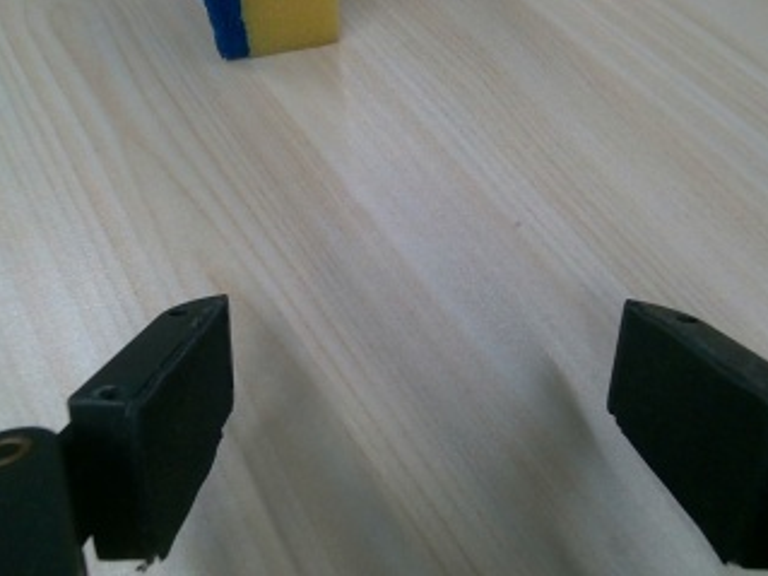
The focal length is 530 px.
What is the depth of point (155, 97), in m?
0.142
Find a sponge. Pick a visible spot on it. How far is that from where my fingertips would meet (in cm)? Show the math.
Where the fingertips would meet: at (411, 317), depth ≈ 11.2 cm
Sponge: at (263, 27), depth ≈ 13.9 cm
Ahead = object depth − fingertip depth = 13.9 − 11.2 = 2.7 cm
Right of the fingertips ≈ -3.7 cm
Down from the fingertips ≈ -7.5 cm
Distance = √(ahead² + right² + down²) = √(2.7² + (-3.7)² + (-7.5)²) = 8.8 cm
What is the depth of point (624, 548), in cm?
10.3
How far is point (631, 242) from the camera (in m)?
0.128
